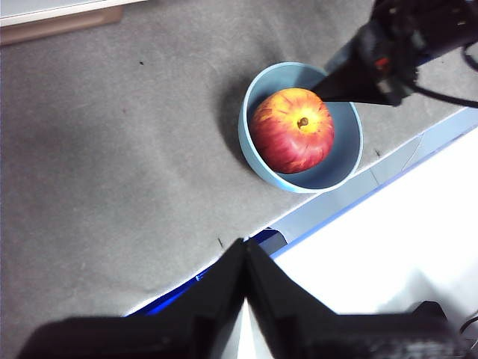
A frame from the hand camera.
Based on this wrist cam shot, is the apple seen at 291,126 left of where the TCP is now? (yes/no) no
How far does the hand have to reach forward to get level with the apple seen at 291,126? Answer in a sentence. Moving straight along its axis, the tool tip reaches the level of the apple seen at 291,126 after 6.7 in.
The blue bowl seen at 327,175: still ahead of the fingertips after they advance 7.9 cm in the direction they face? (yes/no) yes
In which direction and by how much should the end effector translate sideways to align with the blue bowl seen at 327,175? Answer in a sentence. I need to move sideways to line up with the blue bowl seen at 327,175, and the move is 3.0 in right.
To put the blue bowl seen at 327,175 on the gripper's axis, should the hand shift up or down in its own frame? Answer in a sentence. In gripper coordinates, the vertical direction toward the blue bowl seen at 327,175 is down.
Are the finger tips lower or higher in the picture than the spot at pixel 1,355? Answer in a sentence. In the picture, the finger tips appear higher than the spot at pixel 1,355.
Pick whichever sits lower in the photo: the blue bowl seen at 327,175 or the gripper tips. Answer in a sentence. In the photo, the gripper tips appear lower than the blue bowl seen at 327,175.
